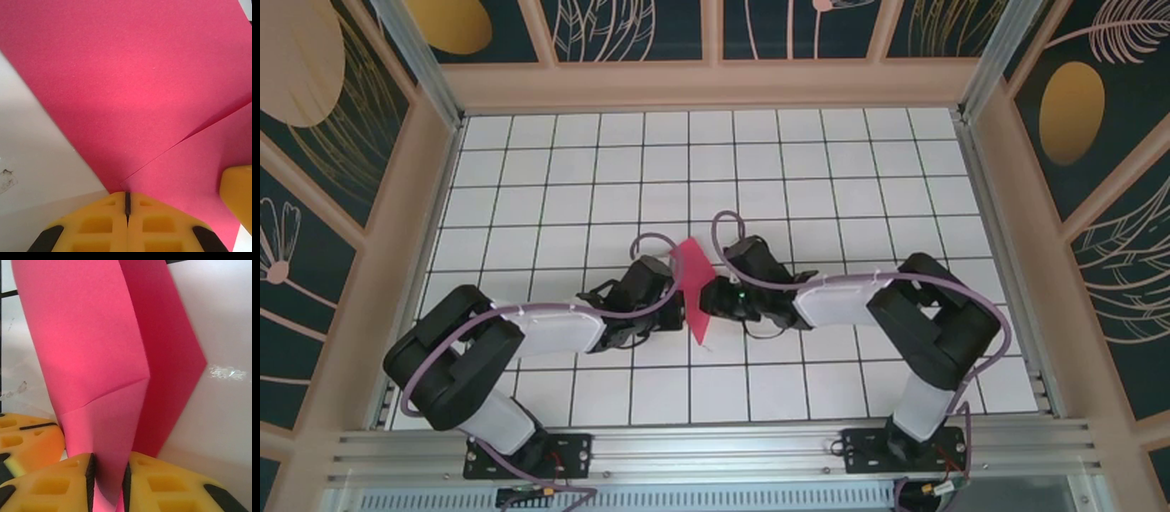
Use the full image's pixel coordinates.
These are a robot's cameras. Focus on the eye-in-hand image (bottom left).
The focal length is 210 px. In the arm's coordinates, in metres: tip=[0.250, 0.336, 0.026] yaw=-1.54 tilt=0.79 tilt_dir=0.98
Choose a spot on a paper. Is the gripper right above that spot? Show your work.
Paper: at (93, 345)
Spot straight below the gripper: (111, 461)
Gap right in the picture ~ -0.014 m
Gap up in the picture ~ 0.054 m
Picture right, in the arm's axes = (cos(yaw), sin(yaw)) = (cos(-1.54), sin(-1.54)) = (0.031, -1.000)
Picture up, in the arm's axes = (-sin(yaw), cos(yaw)) = (1.000, 0.031)
Move = gap right * picture right + gap up * picture up = -0.014 * (0.031, -1.000) + 0.054 * (1.000, 0.031) = (0.054, 0.016) m
New position = tip + move = (0.250, 0.336) + (0.054, 0.016) = (0.304, 0.352) m
Length of the move = sqrt(0.054**2 + 0.016**2) = 0.056 m
Lined up (within 0.02 m)? 0.056 >= 0.02, so no
